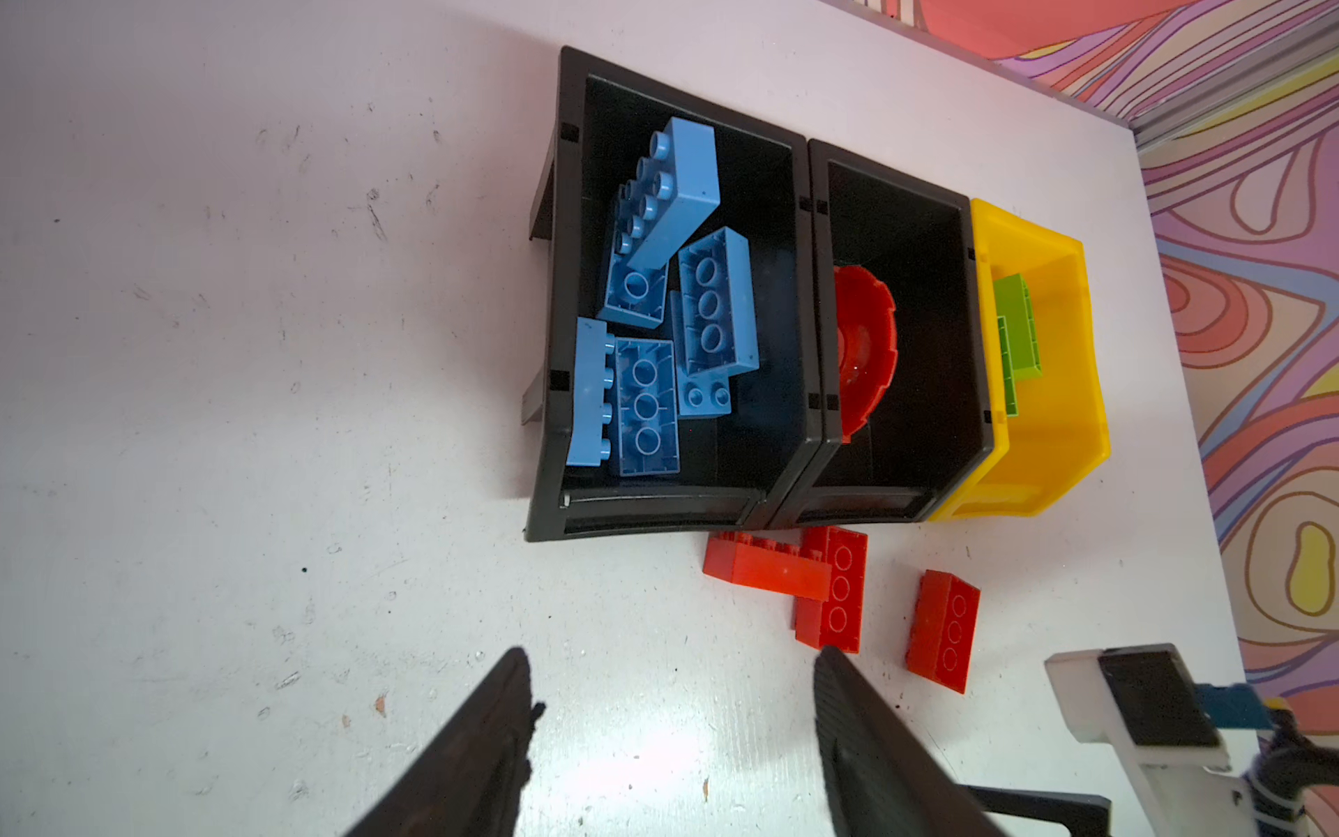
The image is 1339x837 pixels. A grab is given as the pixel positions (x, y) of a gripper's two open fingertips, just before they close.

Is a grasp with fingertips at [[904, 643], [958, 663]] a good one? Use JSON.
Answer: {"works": true}

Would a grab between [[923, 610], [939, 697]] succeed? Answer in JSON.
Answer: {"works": false, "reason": "finger_hits_object"}

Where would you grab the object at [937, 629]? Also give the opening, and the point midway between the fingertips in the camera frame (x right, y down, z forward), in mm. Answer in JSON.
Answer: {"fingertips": [[924, 689], [944, 568]], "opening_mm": 76, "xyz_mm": [180, 138, 320]}

